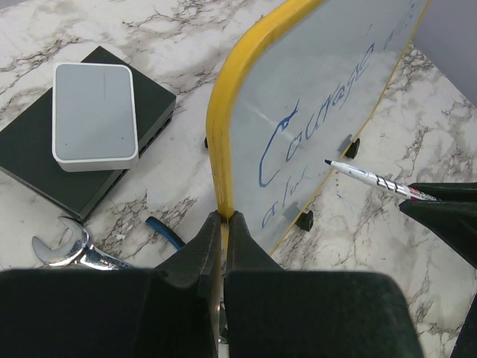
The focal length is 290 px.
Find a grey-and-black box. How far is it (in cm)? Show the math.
Pixel: (93, 120)
Opposite edges: (95, 63), (95, 170)
Size in pixels = 170 - 63 = 107 px
Real size ≈ 10.6 cm
Distance from the camera = focal length · real size / size in pixels = 290 · 10.6 / 107 = 28.7 cm
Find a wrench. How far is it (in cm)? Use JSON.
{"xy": [63, 250], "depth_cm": 28.2}
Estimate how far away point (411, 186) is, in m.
0.23
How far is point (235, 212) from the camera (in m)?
0.14
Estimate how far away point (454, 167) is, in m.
0.50
